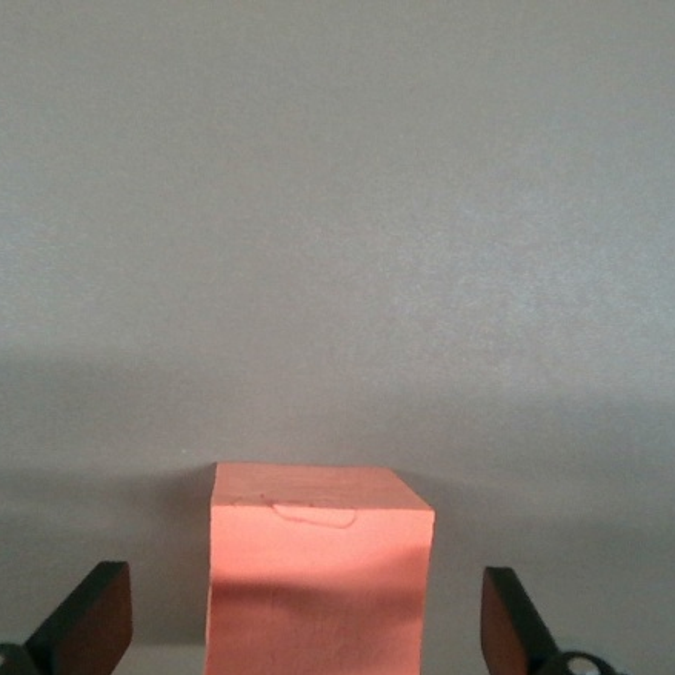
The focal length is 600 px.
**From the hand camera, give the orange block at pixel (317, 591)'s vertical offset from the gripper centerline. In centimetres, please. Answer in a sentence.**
The orange block at pixel (317, 591) is 0.6 centimetres up.

